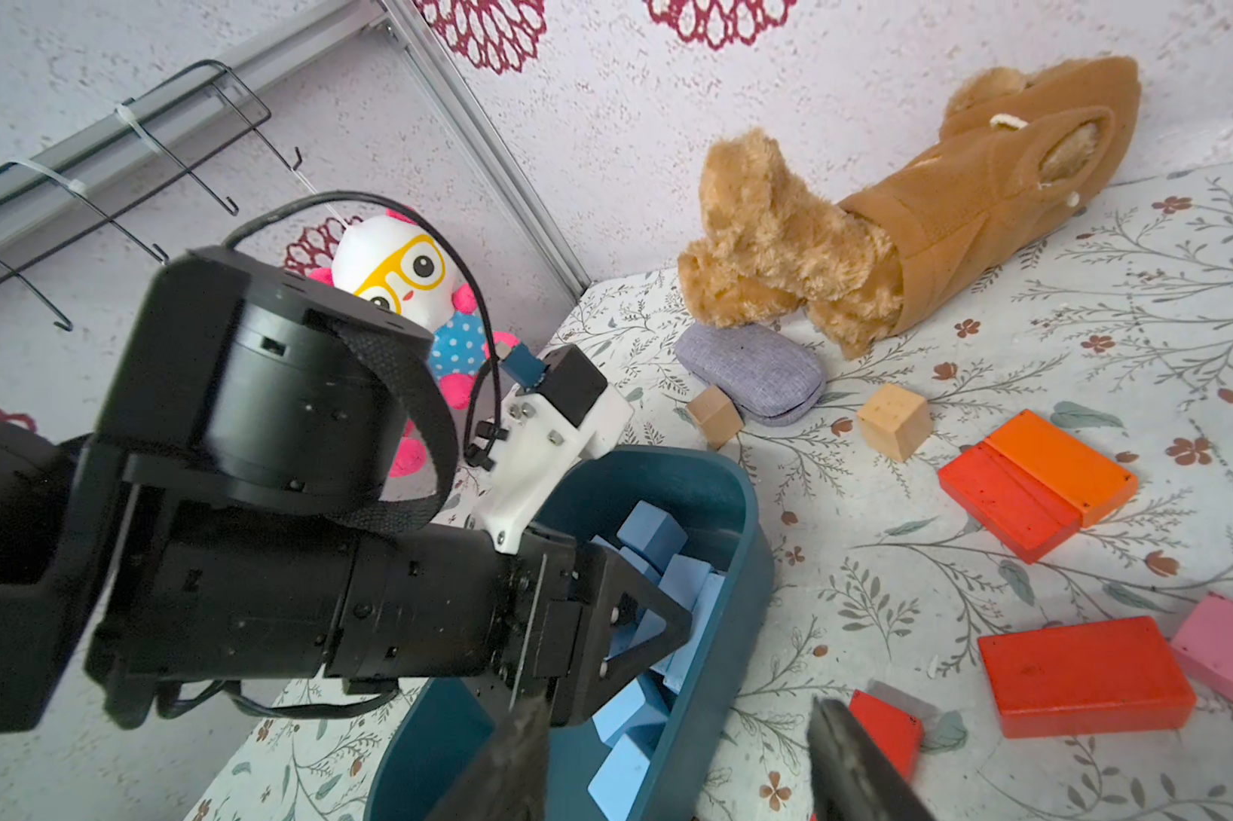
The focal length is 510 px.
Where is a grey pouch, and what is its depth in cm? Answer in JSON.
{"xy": [753, 362], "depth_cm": 37.7}
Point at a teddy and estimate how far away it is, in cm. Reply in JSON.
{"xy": [873, 258], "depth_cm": 31.6}
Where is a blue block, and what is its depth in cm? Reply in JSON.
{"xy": [617, 782], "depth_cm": 24.2}
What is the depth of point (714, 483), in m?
0.309
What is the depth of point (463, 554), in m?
0.189
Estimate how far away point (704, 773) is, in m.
0.245
